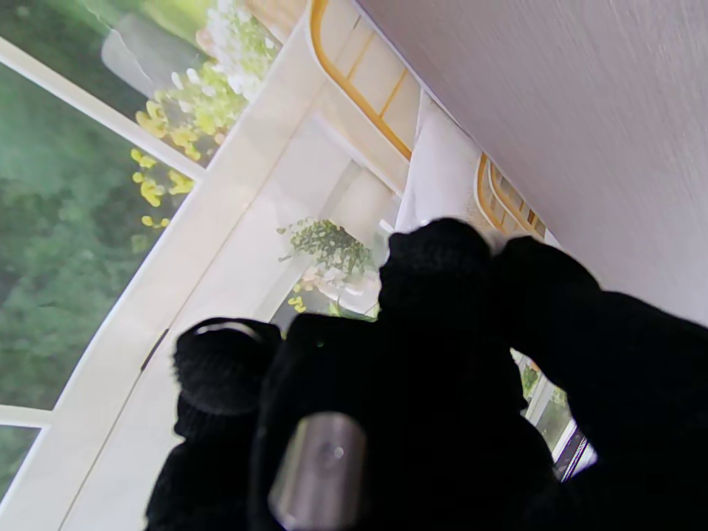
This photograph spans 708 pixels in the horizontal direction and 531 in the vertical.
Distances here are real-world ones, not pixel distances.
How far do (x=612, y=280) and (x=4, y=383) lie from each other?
2.403ft

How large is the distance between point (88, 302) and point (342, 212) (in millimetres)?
237

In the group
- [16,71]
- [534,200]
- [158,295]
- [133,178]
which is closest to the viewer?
[16,71]

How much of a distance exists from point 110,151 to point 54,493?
276mm

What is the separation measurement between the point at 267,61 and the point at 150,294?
0.22m

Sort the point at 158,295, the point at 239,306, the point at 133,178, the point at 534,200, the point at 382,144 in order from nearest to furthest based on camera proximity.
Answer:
the point at 133,178
the point at 158,295
the point at 239,306
the point at 382,144
the point at 534,200

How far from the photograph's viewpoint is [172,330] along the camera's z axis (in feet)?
1.17

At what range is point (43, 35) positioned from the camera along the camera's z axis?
0.826 feet

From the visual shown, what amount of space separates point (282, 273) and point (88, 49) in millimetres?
229

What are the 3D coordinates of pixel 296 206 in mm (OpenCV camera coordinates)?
(-55, -58, 393)

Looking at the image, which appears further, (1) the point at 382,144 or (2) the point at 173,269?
(1) the point at 382,144

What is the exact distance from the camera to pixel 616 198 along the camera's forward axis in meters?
0.40

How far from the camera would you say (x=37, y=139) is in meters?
0.26

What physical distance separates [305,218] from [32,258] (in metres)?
0.21

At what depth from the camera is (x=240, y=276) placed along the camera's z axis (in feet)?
1.25

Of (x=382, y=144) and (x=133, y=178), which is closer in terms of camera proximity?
(x=133, y=178)

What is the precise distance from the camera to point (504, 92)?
0.35 metres

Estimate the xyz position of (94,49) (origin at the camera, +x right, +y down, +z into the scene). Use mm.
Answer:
(-171, -143, 269)

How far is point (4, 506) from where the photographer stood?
0.31 metres

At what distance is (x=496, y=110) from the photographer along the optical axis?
1.245ft

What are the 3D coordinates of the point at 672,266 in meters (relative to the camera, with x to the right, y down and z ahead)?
(0.380, 0.001, 0.463)

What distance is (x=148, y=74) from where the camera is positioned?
290 millimetres

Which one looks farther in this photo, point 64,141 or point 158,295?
point 158,295
